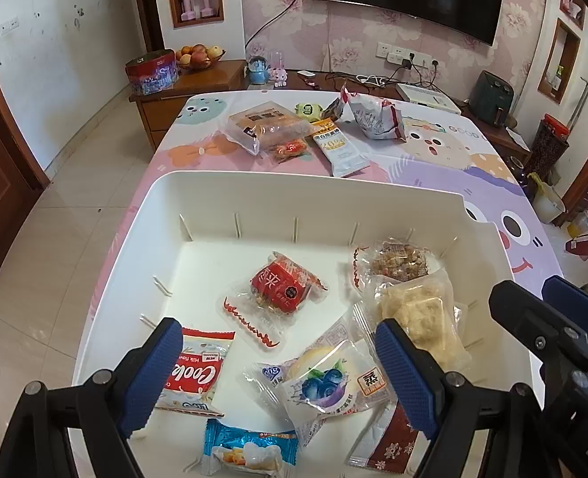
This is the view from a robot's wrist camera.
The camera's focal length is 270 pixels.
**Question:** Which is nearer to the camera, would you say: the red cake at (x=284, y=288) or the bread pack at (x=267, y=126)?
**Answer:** the red cake

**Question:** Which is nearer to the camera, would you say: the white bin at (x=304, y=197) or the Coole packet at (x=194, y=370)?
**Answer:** the Coole packet

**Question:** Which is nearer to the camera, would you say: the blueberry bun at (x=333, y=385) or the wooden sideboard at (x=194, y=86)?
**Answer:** the blueberry bun

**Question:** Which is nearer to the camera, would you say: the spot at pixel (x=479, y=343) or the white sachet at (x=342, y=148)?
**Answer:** the spot at pixel (x=479, y=343)

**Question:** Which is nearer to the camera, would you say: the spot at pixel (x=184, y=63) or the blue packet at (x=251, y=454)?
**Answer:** the blue packet at (x=251, y=454)

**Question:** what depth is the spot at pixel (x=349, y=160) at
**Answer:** 351 millimeters

